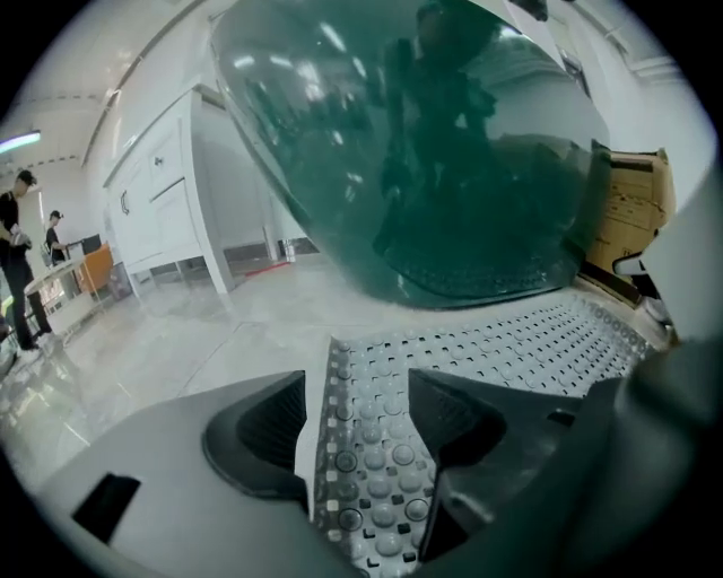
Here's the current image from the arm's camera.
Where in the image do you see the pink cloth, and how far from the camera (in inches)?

I can't spot any pink cloth.

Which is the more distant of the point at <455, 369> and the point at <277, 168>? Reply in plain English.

the point at <277, 168>

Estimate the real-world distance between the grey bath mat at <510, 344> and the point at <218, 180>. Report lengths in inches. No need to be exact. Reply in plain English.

Just about 46 inches.

